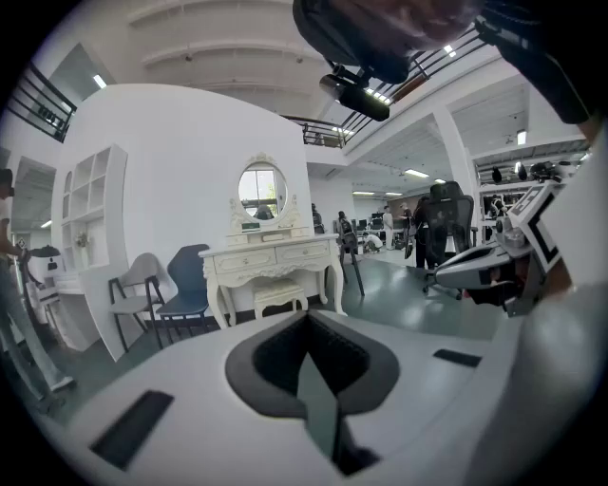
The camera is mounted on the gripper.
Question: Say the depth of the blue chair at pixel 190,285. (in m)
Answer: 0.938

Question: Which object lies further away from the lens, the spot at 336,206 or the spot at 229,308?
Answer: spot at 336,206

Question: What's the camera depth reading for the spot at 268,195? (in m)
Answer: 1.183

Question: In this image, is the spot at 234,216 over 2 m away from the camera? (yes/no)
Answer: no

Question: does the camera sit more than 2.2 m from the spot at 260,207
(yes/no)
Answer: no

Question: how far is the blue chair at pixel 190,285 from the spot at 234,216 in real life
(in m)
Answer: 0.659

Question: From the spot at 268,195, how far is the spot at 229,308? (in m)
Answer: 1.031

